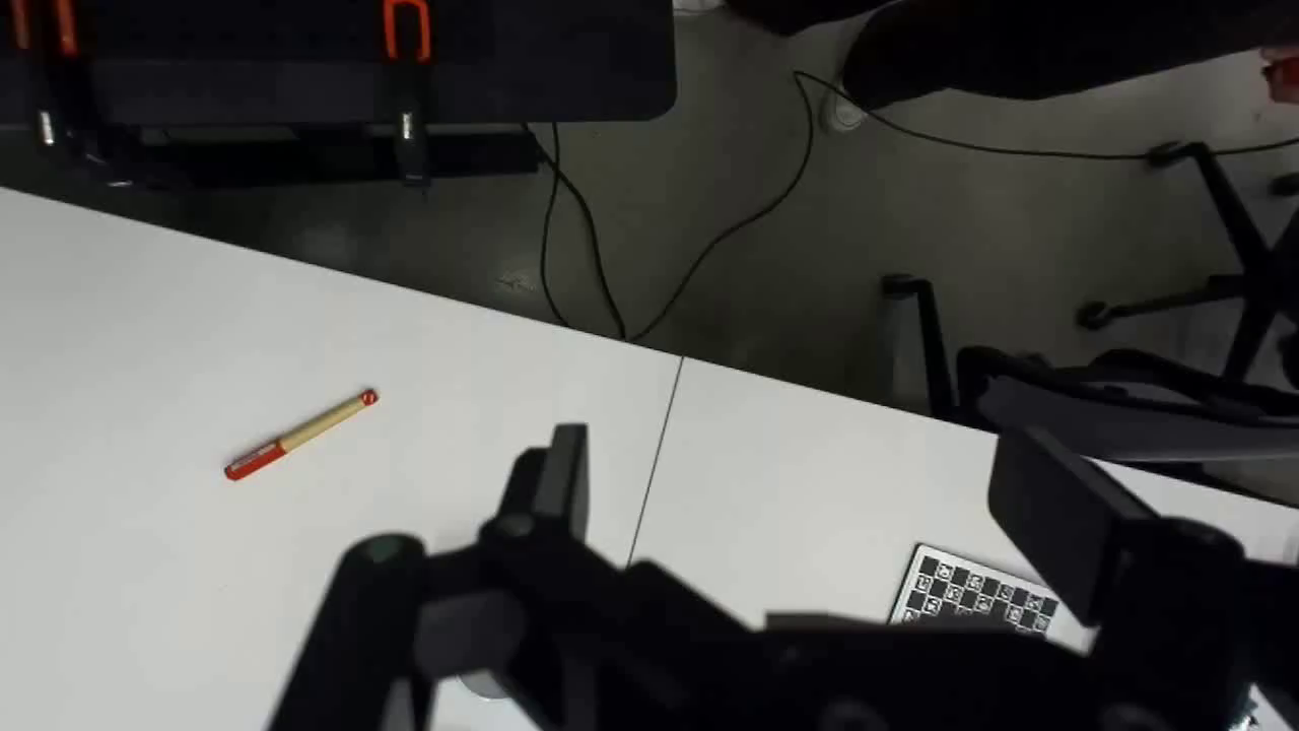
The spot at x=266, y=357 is 0.0 inches above the table.
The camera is 26.5 inches above the table.
